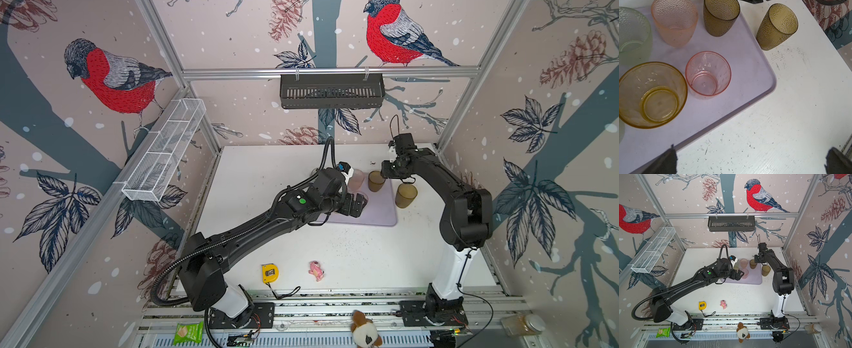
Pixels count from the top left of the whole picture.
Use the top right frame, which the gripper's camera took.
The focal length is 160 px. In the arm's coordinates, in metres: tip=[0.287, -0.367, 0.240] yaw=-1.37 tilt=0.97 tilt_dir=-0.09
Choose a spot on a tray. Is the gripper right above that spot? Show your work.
Tray: pixel (746, 66)
Going straight down, the gripper lands at: (702, 149)
Error right in the image ≈ 0.082 m
Error up in the image ≈ 0.169 m
Image right, in the arm's axes = (cos(yaw), sin(yaw)) = (cos(-1.37), sin(-1.37)) = (0.199, -0.980)
Image up, in the arm's axes = (-sin(yaw), cos(yaw)) = (0.980, 0.199)
Move = error right × image right + error up × image up = 0.082 × (0.199, -0.980) + 0.169 × (0.980, 0.199) = (0.182, -0.047) m
Goal = tip + move = (0.287, -0.367) + (0.182, -0.047) = (0.469, -0.414) m
Length of the move = √(0.182² + (-0.047)²) = 0.188 m
Lined up (within 0.02 m)? 0.188 ≥ 0.02, so no
